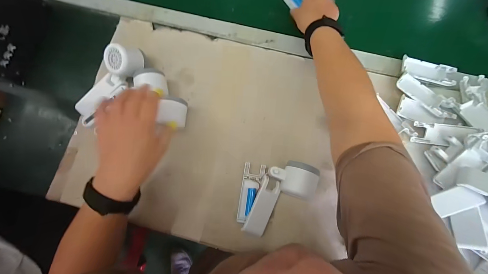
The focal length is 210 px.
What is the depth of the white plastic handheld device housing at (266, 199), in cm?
37.8
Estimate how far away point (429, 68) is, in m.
0.431
